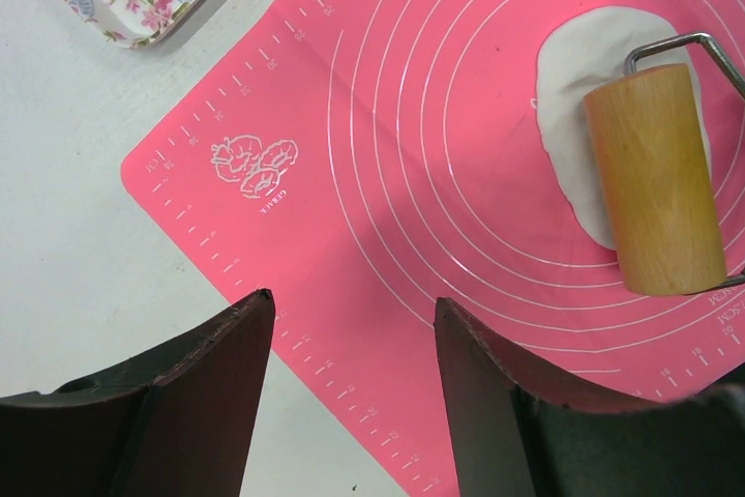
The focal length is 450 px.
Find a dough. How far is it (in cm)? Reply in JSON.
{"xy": [584, 51], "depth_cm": 21.5}
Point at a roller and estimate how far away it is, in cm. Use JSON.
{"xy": [642, 113], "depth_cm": 18.2}
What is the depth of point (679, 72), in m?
0.177
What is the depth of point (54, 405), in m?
0.053
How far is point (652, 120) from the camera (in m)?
0.181
